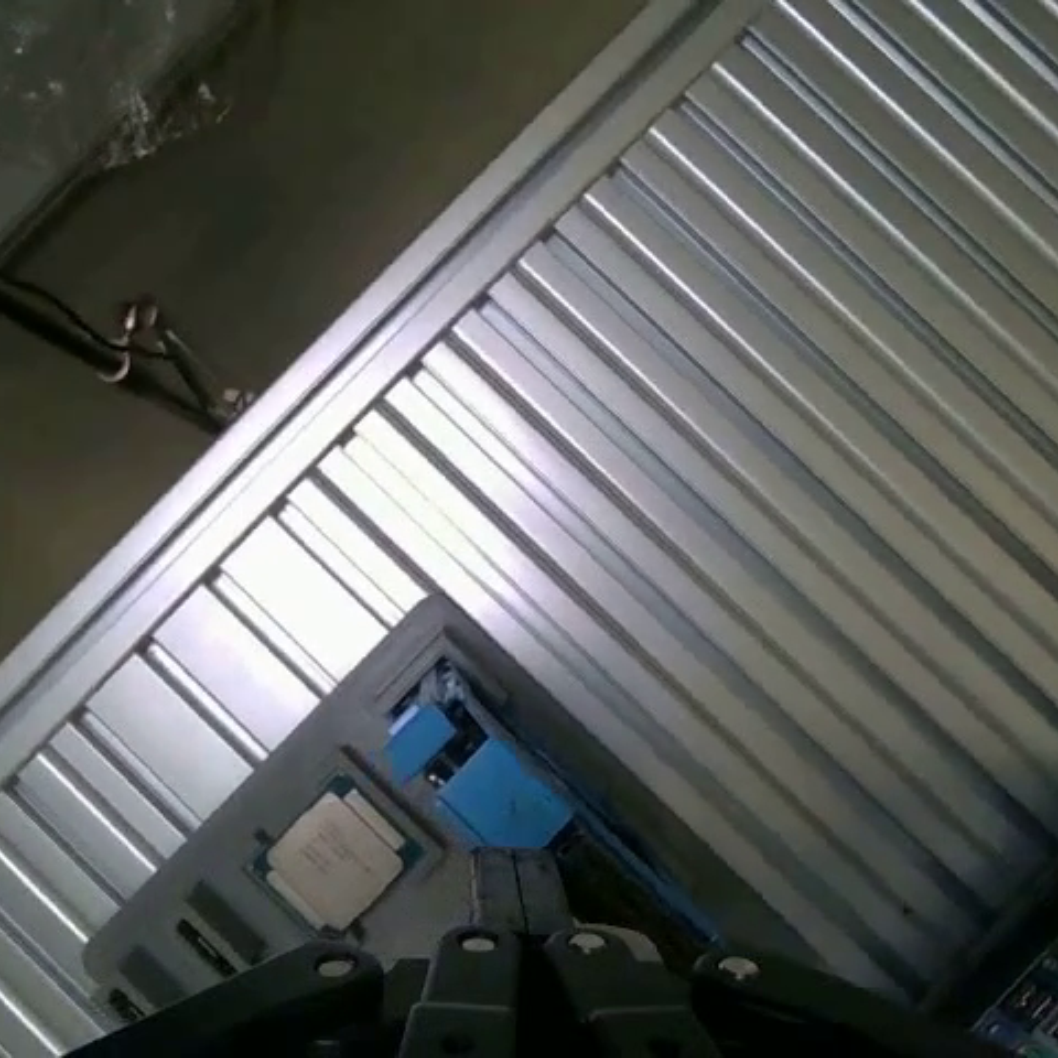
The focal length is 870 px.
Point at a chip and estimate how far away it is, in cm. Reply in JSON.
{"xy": [331, 854], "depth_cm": 32.7}
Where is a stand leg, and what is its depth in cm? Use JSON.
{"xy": [51, 320], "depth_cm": 42.6}
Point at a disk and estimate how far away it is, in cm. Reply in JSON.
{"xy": [477, 783], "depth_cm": 19.2}
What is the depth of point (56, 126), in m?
1.081
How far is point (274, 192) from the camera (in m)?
1.204
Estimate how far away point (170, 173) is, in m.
1.210
